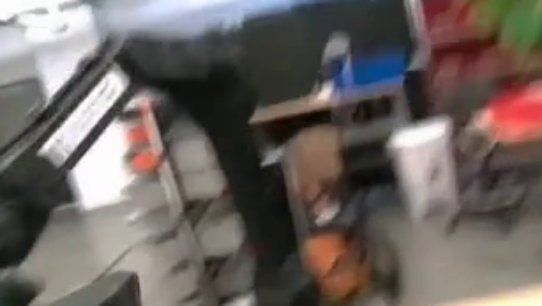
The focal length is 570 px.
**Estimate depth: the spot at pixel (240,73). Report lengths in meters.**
0.56 meters

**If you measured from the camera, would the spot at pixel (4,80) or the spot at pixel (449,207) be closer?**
The spot at pixel (449,207)

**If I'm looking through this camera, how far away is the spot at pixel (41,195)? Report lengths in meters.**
0.40 meters

